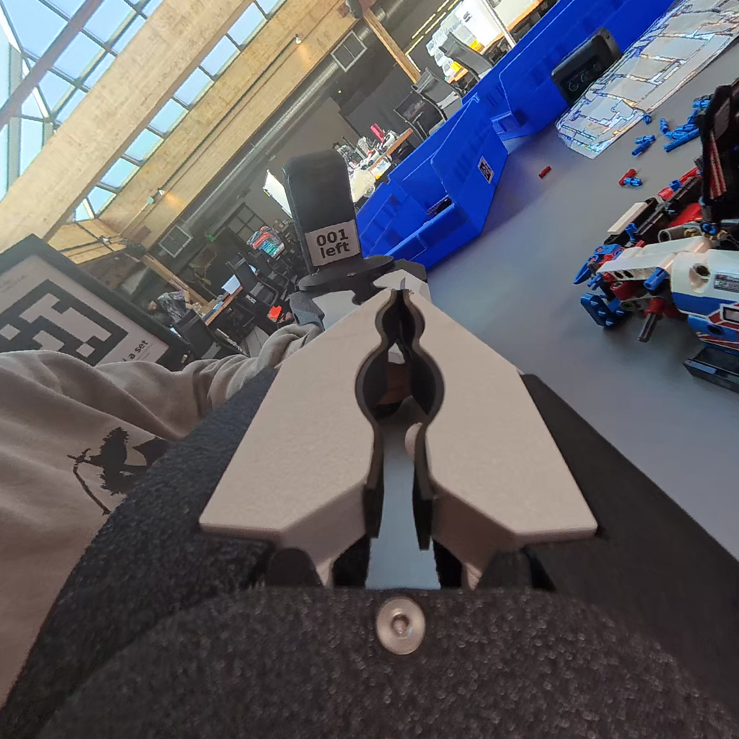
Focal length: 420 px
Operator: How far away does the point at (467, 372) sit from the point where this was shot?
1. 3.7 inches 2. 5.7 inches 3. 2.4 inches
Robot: 1. 3.7 inches
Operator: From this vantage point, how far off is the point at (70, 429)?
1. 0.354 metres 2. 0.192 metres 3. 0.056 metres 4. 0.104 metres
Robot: 1. 0.354 metres
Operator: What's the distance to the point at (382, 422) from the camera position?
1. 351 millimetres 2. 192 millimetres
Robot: 1. 351 millimetres
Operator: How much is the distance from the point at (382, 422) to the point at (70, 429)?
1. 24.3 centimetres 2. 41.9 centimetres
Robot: 1. 24.3 centimetres
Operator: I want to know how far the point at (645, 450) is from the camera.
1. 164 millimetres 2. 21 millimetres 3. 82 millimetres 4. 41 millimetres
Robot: 1. 164 millimetres
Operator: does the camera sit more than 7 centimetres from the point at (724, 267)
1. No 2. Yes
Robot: 2. Yes
